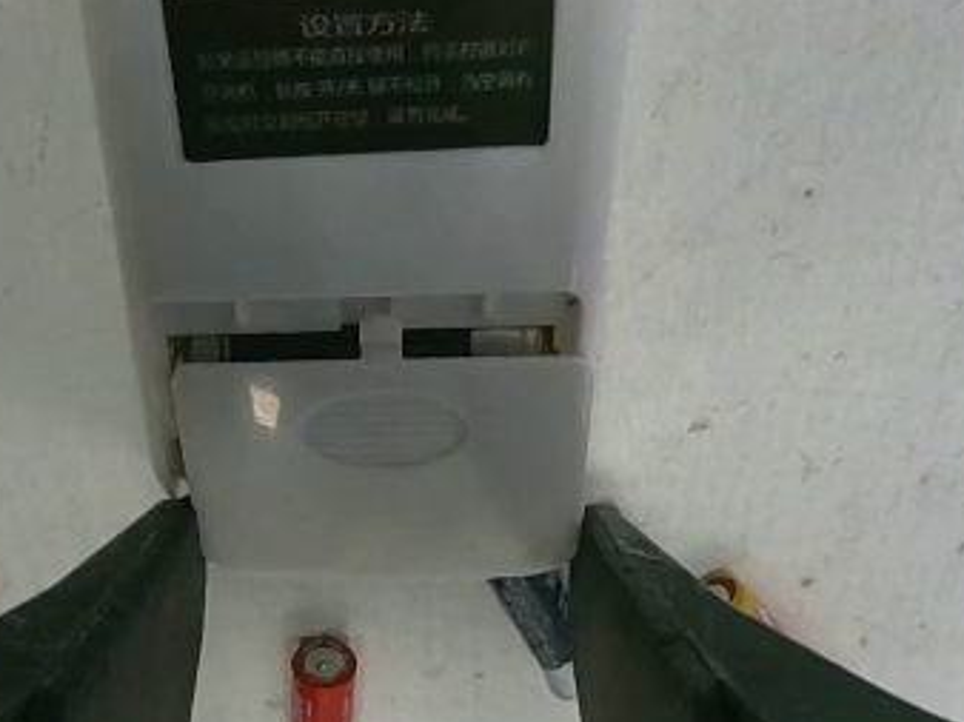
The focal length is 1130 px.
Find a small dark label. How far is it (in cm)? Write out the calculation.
Position in the image: (360, 67)
Opposite edges: (175, 77), (551, 61)
Apparent size = √((551 − 175)² + (77 − 61)²) = 376 px
True size ≈ 3.6 cm
Distance from the camera = focal length × true size / apparent size = 1130 × 3.6 / 376 = 10.8 cm
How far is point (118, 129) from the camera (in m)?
0.112
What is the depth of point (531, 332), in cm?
12.9
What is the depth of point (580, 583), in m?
0.138
